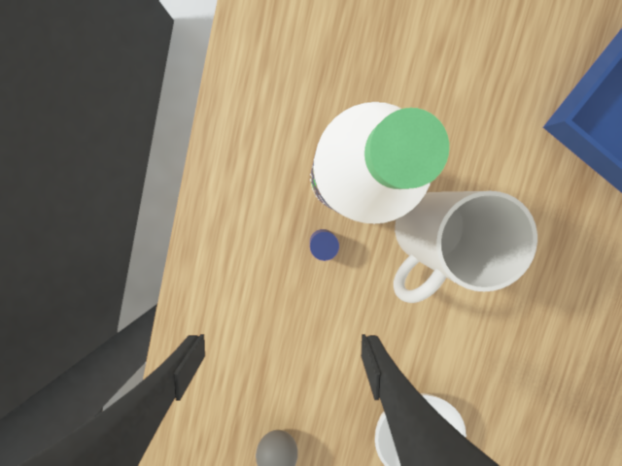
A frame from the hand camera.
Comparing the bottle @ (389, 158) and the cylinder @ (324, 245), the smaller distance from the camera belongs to the bottle.
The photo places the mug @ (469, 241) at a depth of 0.323 m.
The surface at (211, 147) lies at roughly 0.331 m from the camera.
